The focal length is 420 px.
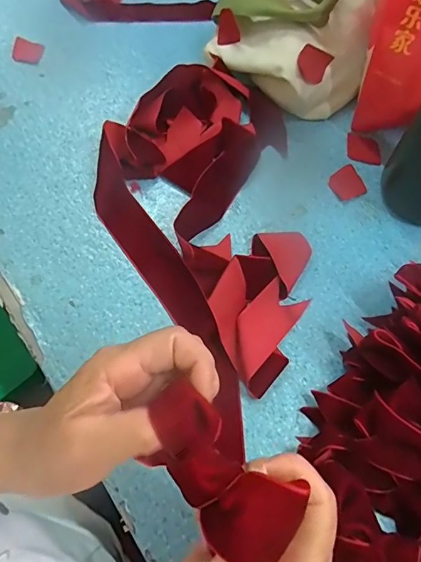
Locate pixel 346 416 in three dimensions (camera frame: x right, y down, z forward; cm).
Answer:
(10.0, 9.9, 31.2)

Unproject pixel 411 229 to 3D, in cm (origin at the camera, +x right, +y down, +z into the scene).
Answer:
(19.3, -4.9, 39.4)

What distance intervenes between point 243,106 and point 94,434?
1.219 ft

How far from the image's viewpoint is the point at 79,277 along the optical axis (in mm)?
370

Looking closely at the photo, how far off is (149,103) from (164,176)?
0.248 feet

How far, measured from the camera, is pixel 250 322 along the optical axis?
0.342 meters

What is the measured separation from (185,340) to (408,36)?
33.7 centimetres

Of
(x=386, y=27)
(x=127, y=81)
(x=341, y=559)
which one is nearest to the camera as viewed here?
(x=341, y=559)

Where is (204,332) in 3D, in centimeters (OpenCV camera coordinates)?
(-0.5, 3.9, 33.5)

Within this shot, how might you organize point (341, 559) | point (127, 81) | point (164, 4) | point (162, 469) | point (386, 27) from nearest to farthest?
point (341, 559)
point (162, 469)
point (386, 27)
point (127, 81)
point (164, 4)

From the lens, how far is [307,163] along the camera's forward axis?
0.427 m

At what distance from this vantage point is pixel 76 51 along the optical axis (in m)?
0.495

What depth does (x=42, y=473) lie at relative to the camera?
0.205 metres

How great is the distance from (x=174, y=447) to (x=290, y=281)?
0.629ft

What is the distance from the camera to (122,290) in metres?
0.367

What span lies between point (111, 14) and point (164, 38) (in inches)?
3.54

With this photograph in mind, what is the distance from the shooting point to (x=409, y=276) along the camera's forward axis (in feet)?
1.053

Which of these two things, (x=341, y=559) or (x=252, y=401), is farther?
(x=252, y=401)

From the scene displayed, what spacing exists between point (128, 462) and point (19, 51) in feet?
1.529

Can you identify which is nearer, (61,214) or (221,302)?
(221,302)

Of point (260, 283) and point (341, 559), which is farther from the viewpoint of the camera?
point (260, 283)

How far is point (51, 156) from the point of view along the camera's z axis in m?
0.426

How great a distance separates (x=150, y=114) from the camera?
42.0 centimetres
